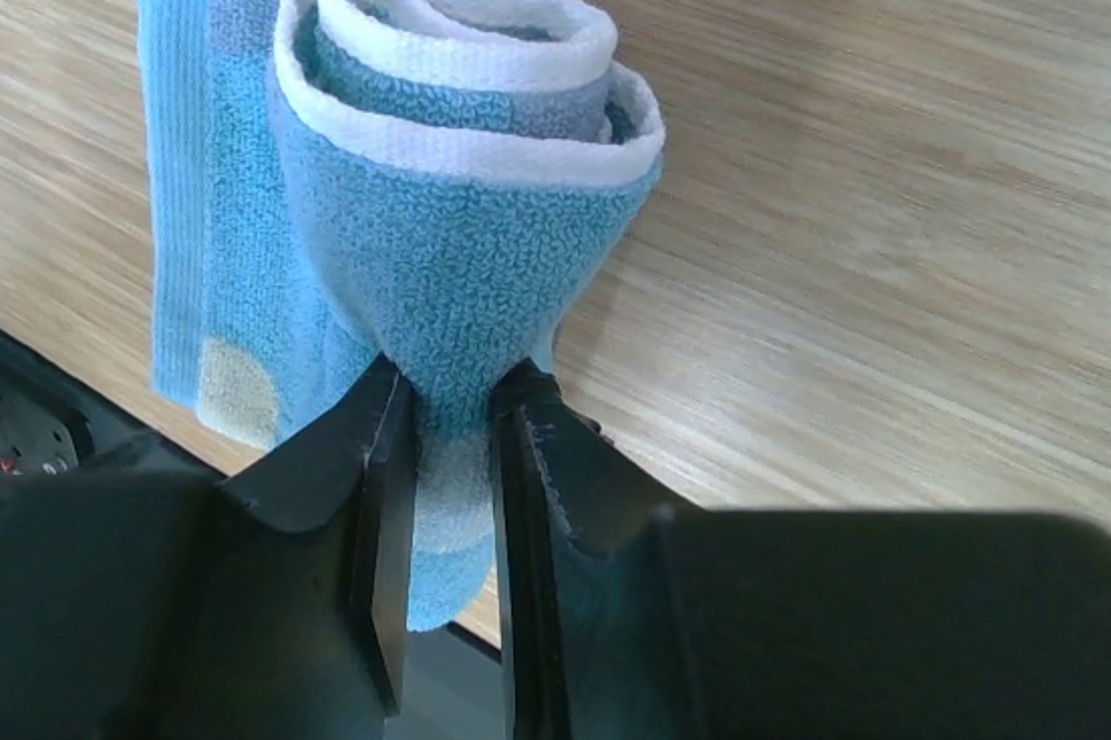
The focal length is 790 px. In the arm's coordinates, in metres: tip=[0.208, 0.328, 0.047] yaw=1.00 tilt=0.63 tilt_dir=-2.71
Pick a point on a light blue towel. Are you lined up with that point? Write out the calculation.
Light blue towel: at (447, 226)
Where the gripper would land if lowered straight down: (537, 278)
Error right in the image ≈ 0.013 m, ignoring height (the point only appears left of the landing spot because of the viewpoint)
Error up in the image ≈ 0.041 m
Image right, in the arm's axes = (cos(yaw), sin(yaw)) = (cos(1.00), sin(1.00)) = (0.540, 0.841)
Image up, in the arm's axes = (-sin(yaw), cos(yaw)) = (-0.841, 0.540)
Move = error right × image right + error up × image up = 0.013 × (0.540, 0.841) + 0.041 × (-0.841, 0.540) = (-0.027, 0.033) m
New position = tip + move = (0.208, 0.328) + (-0.027, 0.033) = (0.181, 0.361) m
Distance to move = √((-0.027)² + 0.033²) = 0.043 m
Lined up (within 0.02 m)? 0.043 ≥ 0.02, so no
